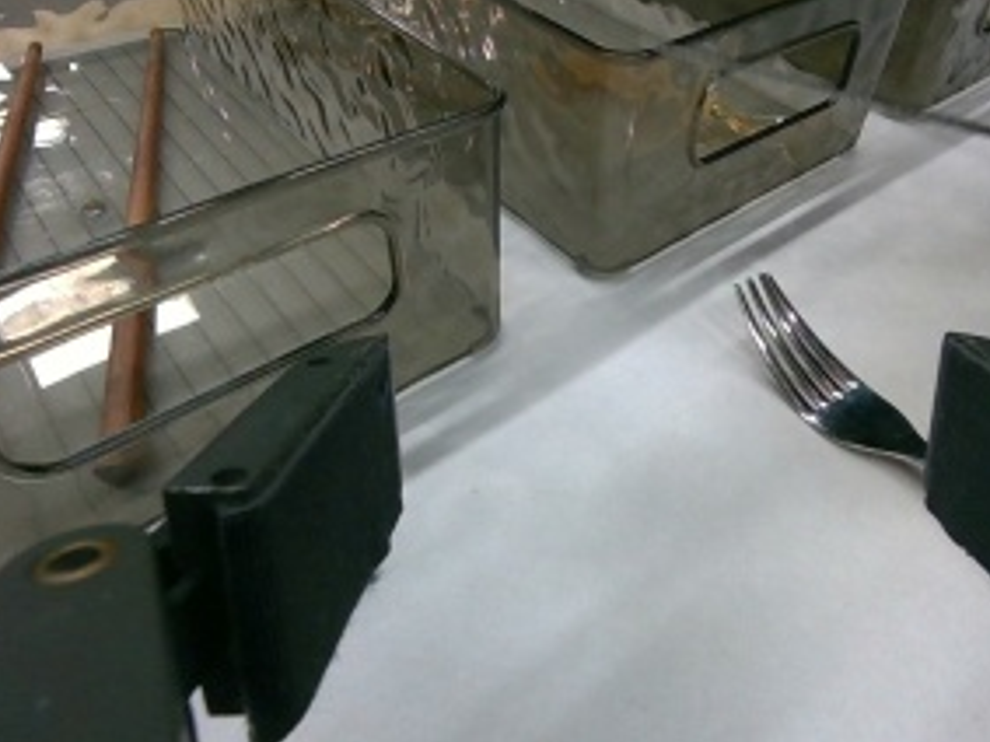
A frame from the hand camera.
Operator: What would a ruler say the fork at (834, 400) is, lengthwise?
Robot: 0.064 m
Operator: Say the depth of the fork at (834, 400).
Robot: 0.213 m
